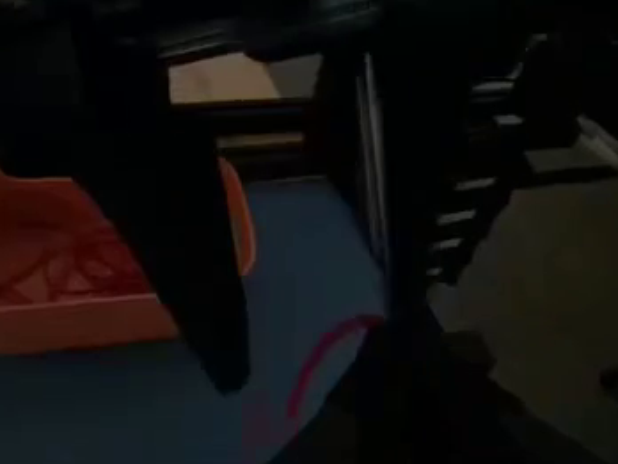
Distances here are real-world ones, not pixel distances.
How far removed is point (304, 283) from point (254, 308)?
3.9 cm

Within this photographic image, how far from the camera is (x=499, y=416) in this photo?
0.223 ft

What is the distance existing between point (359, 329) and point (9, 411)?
19.7 cm

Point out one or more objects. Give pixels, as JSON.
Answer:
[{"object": "thin red rubber band", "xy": [311, 360]}]

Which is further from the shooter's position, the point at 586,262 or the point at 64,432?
the point at 586,262

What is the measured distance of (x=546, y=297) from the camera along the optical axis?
1.601m

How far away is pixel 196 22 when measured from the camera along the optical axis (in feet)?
0.410

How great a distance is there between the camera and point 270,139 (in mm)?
464

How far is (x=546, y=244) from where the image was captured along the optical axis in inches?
69.42

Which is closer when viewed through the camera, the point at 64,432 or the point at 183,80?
the point at 64,432

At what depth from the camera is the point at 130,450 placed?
291mm

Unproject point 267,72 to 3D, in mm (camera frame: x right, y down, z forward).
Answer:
(-36, -145, 537)

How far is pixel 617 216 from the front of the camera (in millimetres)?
1943

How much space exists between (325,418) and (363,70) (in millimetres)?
346

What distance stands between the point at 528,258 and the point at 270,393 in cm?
154.1

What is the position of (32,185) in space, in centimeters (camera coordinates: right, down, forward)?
(-15.8, -2.6, 34.7)

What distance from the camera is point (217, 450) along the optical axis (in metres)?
0.298
